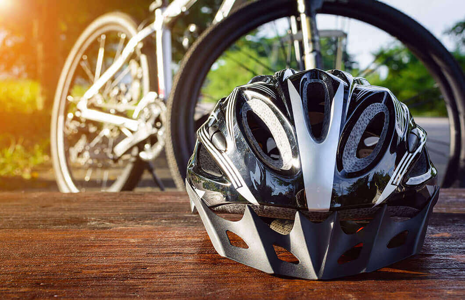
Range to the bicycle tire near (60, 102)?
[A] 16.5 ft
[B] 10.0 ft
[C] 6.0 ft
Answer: [C]
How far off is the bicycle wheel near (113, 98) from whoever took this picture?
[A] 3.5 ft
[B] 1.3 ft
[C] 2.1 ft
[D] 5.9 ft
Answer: [D]
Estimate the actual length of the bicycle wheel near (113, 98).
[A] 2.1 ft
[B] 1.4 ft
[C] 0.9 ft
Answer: [A]
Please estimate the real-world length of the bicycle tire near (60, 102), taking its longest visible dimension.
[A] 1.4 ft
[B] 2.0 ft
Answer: [B]
